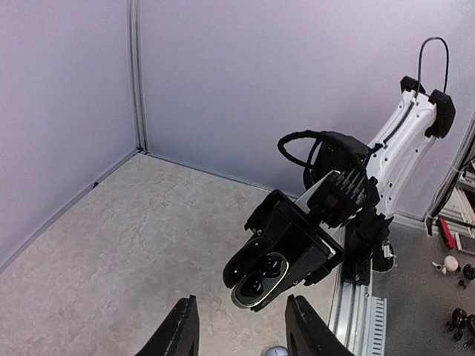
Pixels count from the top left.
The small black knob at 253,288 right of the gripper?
yes
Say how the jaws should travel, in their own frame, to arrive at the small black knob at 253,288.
right: 1.0 cm; down: 6.3 cm; forward: 6.3 cm
